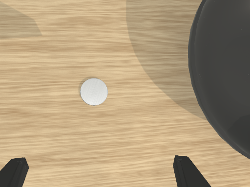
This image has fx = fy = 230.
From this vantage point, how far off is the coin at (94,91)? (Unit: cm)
Roughly 20.3 cm from the viewpoint.
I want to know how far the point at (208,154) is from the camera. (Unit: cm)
Roughly 22.3 cm from the viewpoint.
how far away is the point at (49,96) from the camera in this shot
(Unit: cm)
19.7 cm, roughly.
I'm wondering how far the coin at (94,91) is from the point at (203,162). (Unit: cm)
About 12.3 cm apart.
